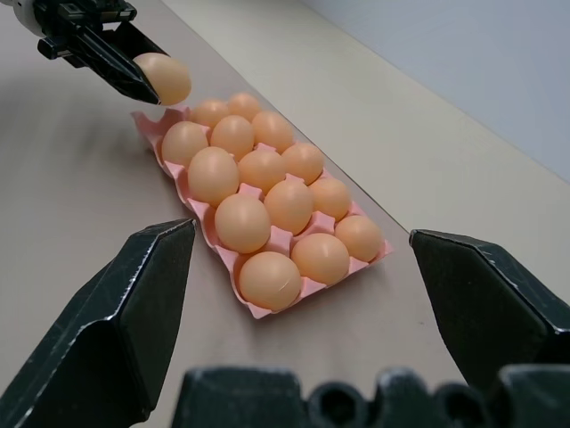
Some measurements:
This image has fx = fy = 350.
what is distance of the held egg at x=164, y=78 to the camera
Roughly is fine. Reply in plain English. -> Seen from the camera, the held egg at x=164, y=78 lies at a depth of 28 centimetres.
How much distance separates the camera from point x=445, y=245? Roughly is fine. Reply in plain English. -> Point x=445, y=245 sits 8 centimetres from the camera.
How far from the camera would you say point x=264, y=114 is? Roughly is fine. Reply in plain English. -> The distance between the lens and point x=264, y=114 is 36 centimetres.
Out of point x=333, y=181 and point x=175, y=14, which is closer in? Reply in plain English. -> Of point x=333, y=181 and point x=175, y=14, the lower depth value goes to point x=333, y=181.
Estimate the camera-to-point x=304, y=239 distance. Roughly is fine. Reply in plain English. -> The z-distance from the camera to point x=304, y=239 is 26 centimetres.
